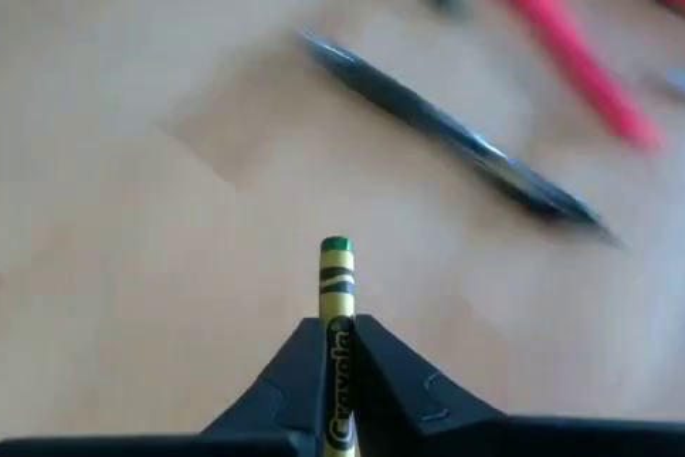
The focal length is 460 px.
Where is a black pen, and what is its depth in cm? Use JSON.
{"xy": [546, 200], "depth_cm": 16.9}
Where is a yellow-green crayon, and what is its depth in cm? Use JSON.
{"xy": [335, 260], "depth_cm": 10.4}
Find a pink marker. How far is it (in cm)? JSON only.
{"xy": [559, 36], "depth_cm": 18.4}
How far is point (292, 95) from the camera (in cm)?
15.7
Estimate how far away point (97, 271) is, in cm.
13.5
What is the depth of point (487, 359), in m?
0.153
